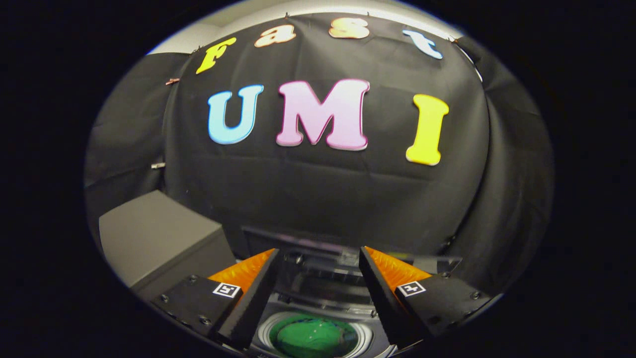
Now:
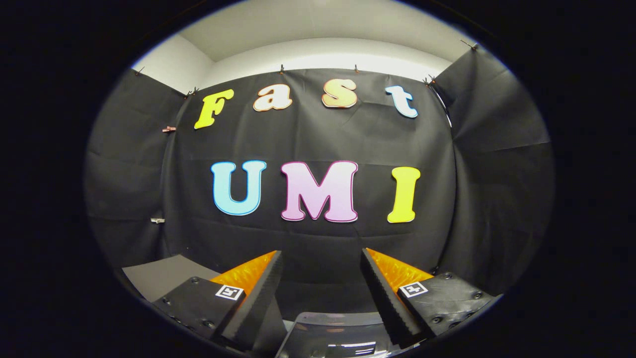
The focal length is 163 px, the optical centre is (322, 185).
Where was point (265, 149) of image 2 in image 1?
[264, 75]
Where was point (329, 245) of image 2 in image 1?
[329, 175]
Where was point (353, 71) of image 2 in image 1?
[365, 16]
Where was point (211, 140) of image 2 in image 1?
[210, 78]
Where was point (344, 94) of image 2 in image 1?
[354, 28]
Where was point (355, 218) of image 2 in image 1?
[364, 145]
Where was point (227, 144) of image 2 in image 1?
[225, 78]
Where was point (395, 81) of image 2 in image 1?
[414, 29]
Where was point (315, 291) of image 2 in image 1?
[311, 231]
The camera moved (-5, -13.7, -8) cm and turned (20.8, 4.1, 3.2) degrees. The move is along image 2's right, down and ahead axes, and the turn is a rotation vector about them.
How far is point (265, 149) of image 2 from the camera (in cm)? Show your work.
In image 1: (264, 75)
Lens distortion: too large to triangulate
Depth ≈ 83.9 cm
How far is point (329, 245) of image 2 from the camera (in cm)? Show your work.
In image 1: (329, 175)
Lens distortion: too large to triangulate
Depth ≈ 76.8 cm
